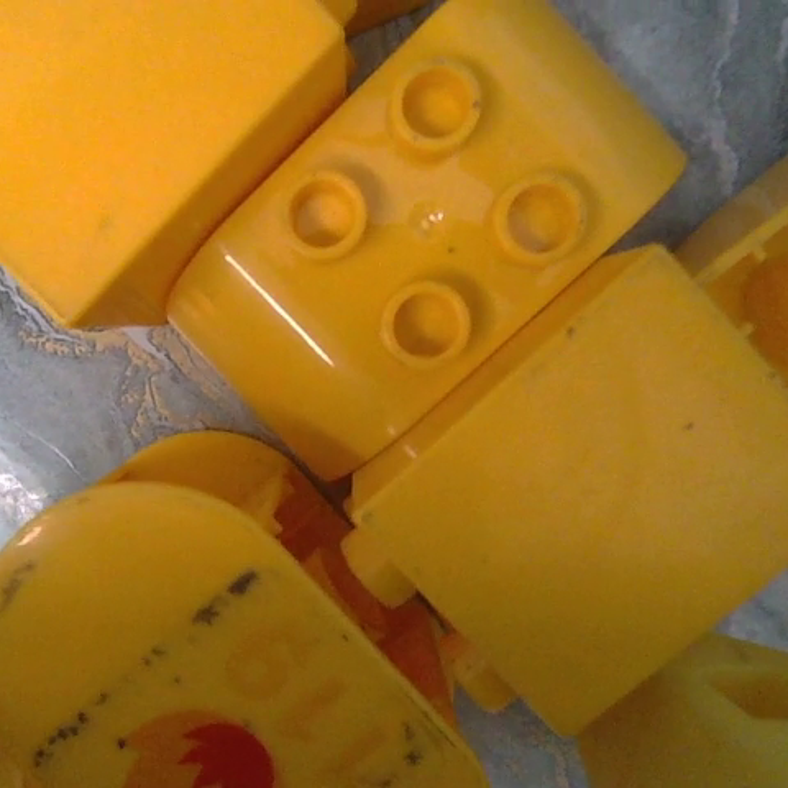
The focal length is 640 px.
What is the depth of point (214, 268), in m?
0.07
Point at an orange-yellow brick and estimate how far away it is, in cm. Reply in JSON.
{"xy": [424, 247], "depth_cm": 6.9}
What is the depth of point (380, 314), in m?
0.07
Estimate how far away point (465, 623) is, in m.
0.06
